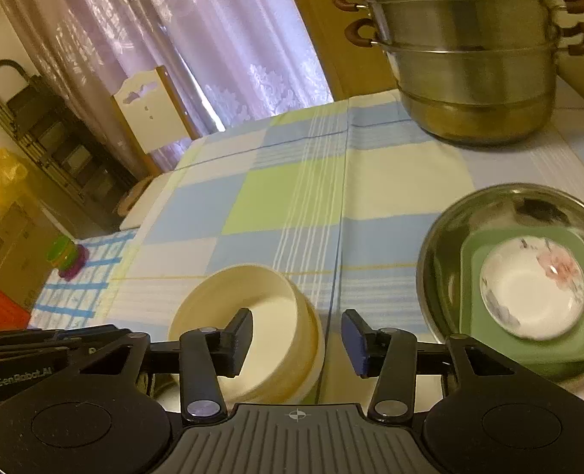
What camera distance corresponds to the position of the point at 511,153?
346mm

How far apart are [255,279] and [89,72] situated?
1.996m

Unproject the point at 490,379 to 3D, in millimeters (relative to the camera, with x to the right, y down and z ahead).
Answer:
(47, 34, 60)

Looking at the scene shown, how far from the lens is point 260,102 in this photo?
153.4cm

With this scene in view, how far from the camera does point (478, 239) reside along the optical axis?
0.279 m

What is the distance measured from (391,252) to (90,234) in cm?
207.2

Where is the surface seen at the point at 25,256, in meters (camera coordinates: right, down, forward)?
(-1.317, 0.091, 1.167)

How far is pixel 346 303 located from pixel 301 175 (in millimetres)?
241

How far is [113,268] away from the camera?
1044mm

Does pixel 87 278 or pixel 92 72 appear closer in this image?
pixel 87 278

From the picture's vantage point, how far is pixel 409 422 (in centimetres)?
5.3

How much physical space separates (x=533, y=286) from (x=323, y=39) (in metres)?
0.542

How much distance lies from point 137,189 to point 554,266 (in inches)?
89.06

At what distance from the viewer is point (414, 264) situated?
1.007 feet

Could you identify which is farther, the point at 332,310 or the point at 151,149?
the point at 151,149

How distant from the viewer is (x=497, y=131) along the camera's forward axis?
33.3 cm

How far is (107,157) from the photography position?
2.031 meters

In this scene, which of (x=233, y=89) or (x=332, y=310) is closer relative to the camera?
(x=332, y=310)

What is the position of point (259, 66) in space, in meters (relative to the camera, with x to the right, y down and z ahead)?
(-0.162, -0.833, 1.401)

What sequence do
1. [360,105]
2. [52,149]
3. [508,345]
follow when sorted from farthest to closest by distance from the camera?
[52,149], [360,105], [508,345]

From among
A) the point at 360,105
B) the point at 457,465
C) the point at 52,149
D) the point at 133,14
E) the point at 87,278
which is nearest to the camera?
the point at 457,465

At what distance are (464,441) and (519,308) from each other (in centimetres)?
24.4

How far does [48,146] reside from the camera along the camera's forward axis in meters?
1.607
